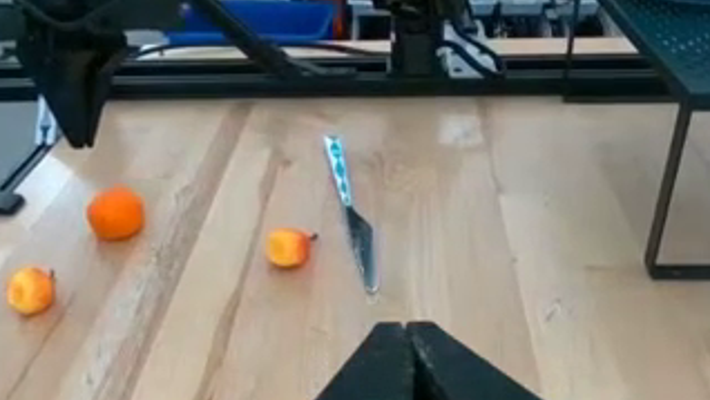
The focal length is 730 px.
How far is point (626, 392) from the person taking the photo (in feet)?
1.323

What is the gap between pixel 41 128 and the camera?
708 mm

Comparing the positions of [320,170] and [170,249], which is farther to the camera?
[320,170]

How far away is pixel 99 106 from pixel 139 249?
0.111 metres

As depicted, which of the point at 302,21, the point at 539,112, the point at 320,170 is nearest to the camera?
the point at 320,170

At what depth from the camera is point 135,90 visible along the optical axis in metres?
0.791

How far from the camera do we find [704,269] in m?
0.495

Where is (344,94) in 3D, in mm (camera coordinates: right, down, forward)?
(-12, -112, 780)

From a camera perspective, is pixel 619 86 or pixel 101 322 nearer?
pixel 101 322

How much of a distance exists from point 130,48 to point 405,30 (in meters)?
0.337

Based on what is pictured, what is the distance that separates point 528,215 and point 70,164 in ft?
1.355

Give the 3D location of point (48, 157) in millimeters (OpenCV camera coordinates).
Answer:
(-293, -40, 677)

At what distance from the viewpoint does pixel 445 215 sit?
1.862ft

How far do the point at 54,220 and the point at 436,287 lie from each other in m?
0.316

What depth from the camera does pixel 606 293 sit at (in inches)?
18.92

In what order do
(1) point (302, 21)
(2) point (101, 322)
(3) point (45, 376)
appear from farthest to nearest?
1. (1) point (302, 21)
2. (2) point (101, 322)
3. (3) point (45, 376)

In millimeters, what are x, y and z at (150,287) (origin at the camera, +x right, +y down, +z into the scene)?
(-143, 61, 497)

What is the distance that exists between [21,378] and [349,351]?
0.649 feet

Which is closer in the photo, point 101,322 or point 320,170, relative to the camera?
point 101,322

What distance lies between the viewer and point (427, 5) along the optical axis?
73.1 cm

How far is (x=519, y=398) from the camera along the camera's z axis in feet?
0.254

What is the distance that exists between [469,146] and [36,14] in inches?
15.23

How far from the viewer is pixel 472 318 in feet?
1.511
